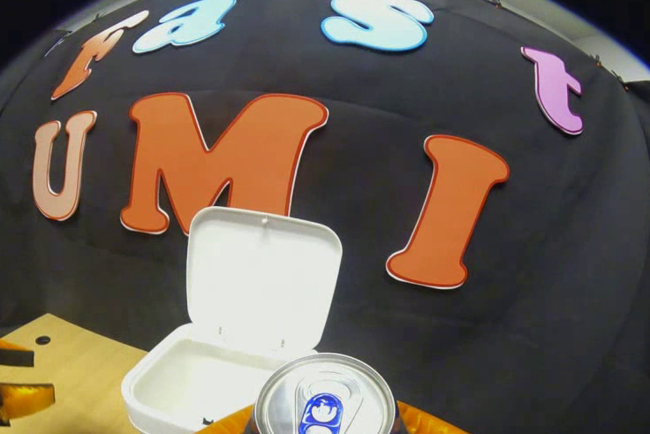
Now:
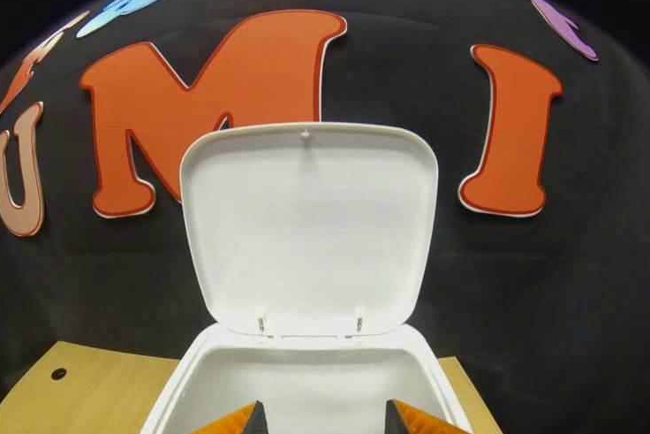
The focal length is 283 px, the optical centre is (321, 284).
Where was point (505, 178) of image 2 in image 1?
[429, 256]
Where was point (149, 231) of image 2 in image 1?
[156, 246]
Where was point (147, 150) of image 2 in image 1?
[169, 189]
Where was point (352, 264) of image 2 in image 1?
[281, 302]
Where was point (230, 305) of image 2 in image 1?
[203, 316]
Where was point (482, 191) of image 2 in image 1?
[407, 265]
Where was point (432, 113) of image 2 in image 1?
[377, 196]
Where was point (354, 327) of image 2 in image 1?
[279, 345]
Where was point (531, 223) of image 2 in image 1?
[453, 294]
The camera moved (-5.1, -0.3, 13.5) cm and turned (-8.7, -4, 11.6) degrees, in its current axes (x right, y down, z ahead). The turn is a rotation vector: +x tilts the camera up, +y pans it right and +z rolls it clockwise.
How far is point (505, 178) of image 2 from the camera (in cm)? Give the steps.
Same point in image 1: (429, 256)
Lens distortion: too large to triangulate
Estimated depth ~ 30.1 cm
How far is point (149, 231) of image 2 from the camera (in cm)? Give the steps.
Same point in image 1: (156, 246)
Lens distortion: too large to triangulate
Estimated depth ~ 34.7 cm
